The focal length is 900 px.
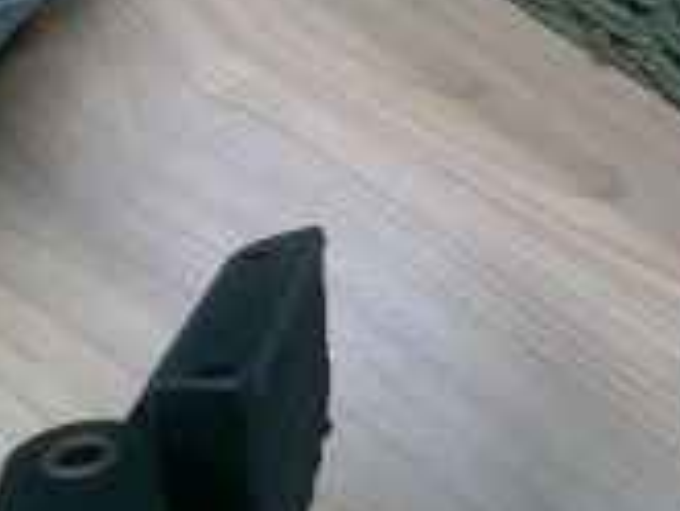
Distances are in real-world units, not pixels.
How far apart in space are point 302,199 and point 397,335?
3.9cm

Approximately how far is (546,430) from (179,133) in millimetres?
104

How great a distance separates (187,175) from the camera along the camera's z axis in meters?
0.20

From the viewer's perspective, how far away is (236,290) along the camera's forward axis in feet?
0.30

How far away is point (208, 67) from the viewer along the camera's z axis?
8.60 inches

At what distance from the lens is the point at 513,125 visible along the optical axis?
0.21m

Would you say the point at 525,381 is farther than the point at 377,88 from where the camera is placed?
No

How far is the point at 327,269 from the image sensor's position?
0.19 metres

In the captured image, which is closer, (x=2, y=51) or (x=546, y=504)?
(x=546, y=504)

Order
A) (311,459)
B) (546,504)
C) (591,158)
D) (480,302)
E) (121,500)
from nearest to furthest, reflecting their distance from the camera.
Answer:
(121,500), (311,459), (546,504), (480,302), (591,158)

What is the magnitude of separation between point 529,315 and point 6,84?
130 mm

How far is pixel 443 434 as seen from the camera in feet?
0.56

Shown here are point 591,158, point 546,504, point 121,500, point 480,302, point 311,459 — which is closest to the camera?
point 121,500

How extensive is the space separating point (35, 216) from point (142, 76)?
44 millimetres

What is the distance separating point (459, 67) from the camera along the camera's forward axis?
0.727 ft

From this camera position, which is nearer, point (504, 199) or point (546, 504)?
point (546, 504)

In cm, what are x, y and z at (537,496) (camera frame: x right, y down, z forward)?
(3.8, 4.5, 16.6)

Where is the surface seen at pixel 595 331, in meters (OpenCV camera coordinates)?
(0.054, 0.016, 0.184)

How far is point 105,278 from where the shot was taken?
0.19 meters

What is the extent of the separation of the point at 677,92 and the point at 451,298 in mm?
81

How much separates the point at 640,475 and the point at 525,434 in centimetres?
2.4

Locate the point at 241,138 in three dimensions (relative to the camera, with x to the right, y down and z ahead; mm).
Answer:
(-22, -27, 208)

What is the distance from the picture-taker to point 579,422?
17.4 centimetres
